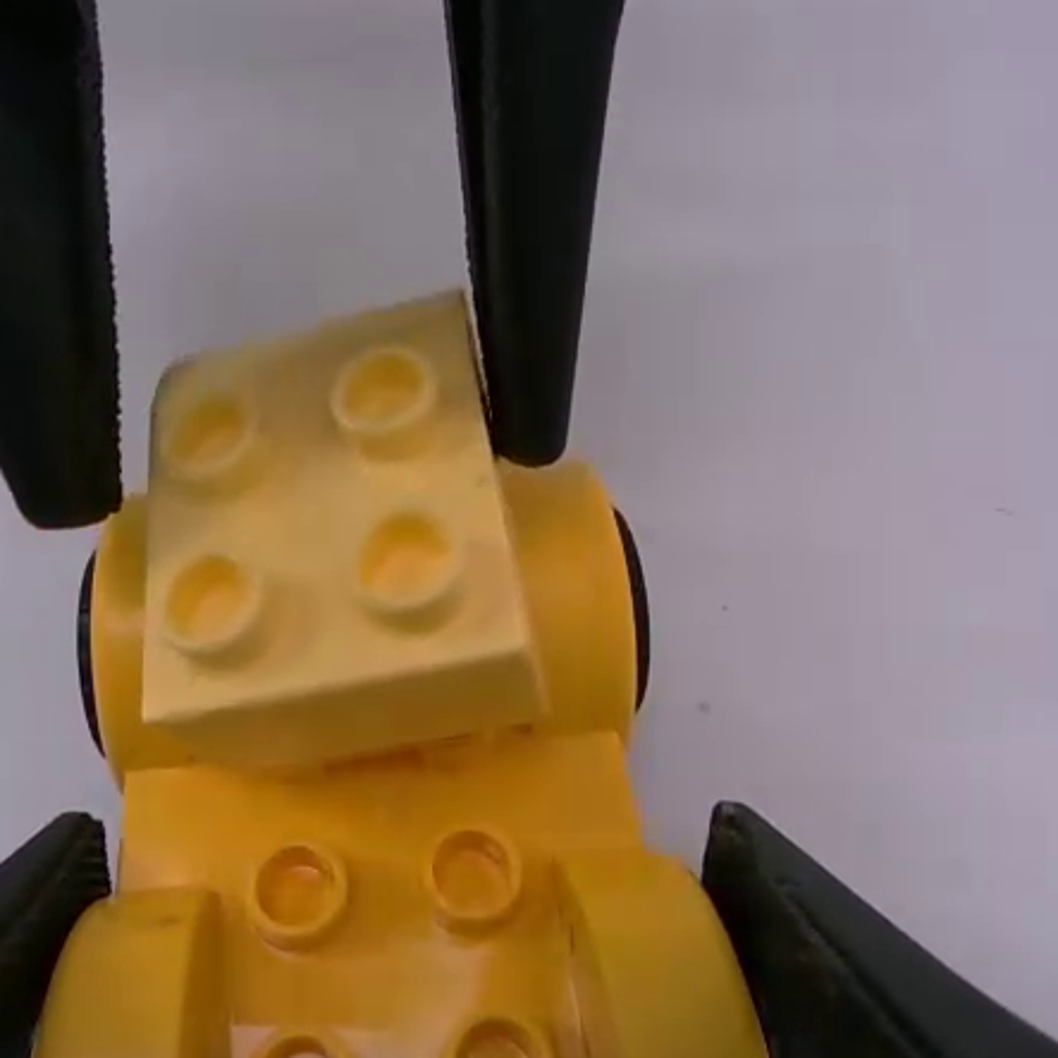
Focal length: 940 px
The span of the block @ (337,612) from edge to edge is three centimetres.
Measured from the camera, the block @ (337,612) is eight centimetres away.
